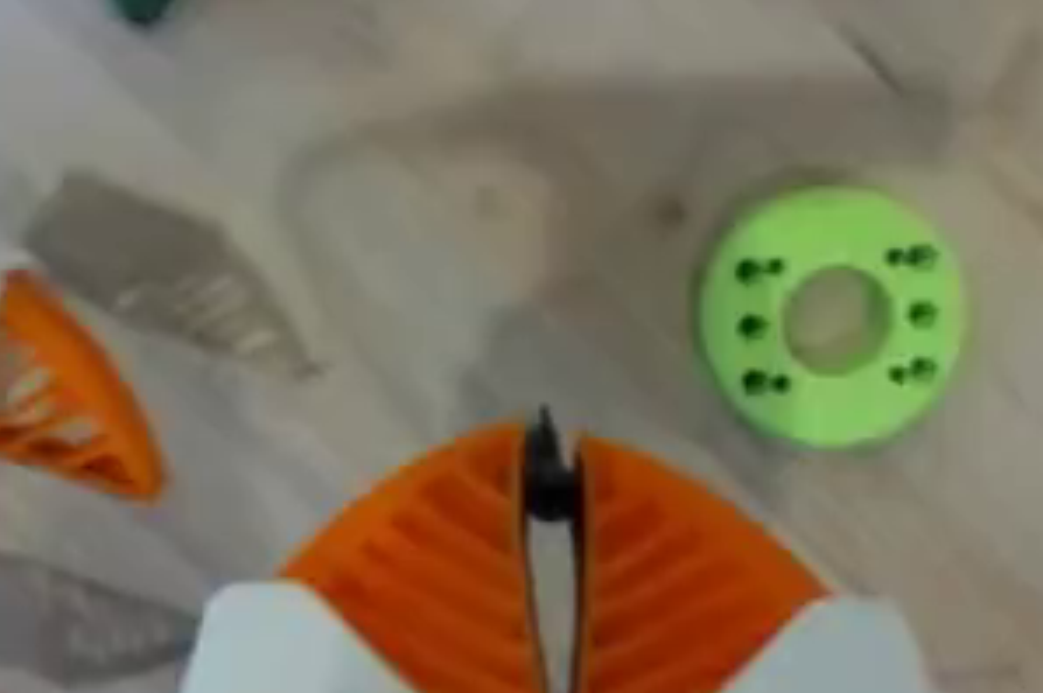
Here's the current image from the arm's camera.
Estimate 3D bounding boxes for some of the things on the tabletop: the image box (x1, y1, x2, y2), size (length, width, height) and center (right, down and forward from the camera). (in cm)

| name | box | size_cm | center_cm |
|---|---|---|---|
| lime green plastic ring | [696, 186, 966, 448] | [8.8, 8.8, 2.1] | [10.5, -1.1, 44.4] |

